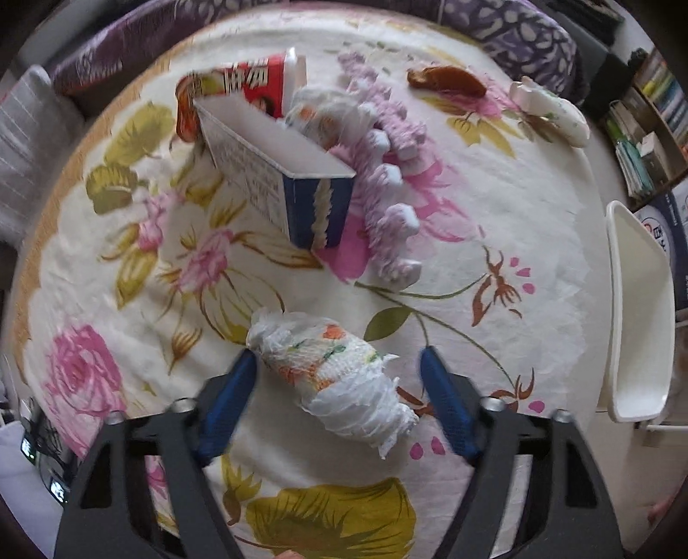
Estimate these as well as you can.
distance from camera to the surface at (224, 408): 2.9 inches.
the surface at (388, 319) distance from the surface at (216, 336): 3.6 inches.
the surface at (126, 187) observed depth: 6.1 inches.
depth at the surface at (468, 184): 5.9 inches.
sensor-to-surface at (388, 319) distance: 5.2 inches.
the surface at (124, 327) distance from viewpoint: 5.1 inches.
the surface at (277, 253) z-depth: 5.5 inches.
